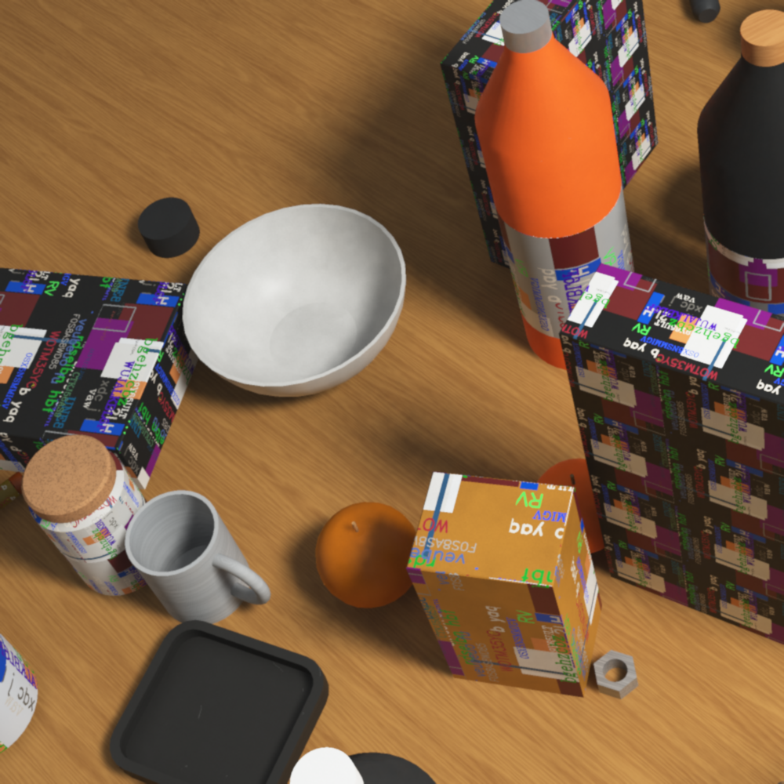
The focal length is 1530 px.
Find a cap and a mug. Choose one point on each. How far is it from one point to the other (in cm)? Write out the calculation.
Cap: pixel (168, 227), depth ≈ 129.9 cm
Mug: pixel (179, 542), depth ≈ 112.1 cm
Offset in the image plane ≈ 25.2 cm
Depth offset = 129.9 - 112.1 = 17.8 cm
Straight-line distance = sqrt(offset in the image plane^2 + depth offset^2) = sqrt(25.2^2 + 17.8^2) = 30.9 cm
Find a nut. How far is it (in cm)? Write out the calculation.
Position in the image: (611, 663)
Opposite edges: (611, 650), (620, 698)
Apparent size = sqrt((620 - 611)^2 + (698 - 650)^2) = 49 px
Physical size ≈ 3.2 cm
Distance = focal length * physical size / apparent size = 1530 * 3.2 / 49 = 99.9 cm
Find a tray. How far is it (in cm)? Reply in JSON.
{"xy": [219, 710], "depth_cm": 105.3}
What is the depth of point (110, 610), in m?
1.12
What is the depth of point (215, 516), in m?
1.06
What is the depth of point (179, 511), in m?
1.09
